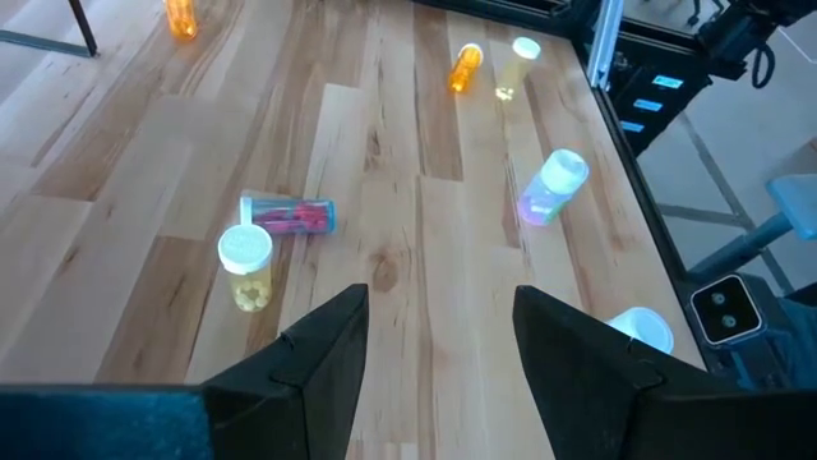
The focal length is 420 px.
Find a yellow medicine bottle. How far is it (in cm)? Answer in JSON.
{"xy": [469, 61], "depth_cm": 44.6}
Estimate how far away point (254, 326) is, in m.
0.26
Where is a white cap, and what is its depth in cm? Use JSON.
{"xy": [245, 242], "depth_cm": 21.7}
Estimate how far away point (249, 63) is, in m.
0.39
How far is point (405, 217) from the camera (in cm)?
33.1
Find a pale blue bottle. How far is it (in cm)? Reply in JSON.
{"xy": [559, 178], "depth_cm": 31.8}
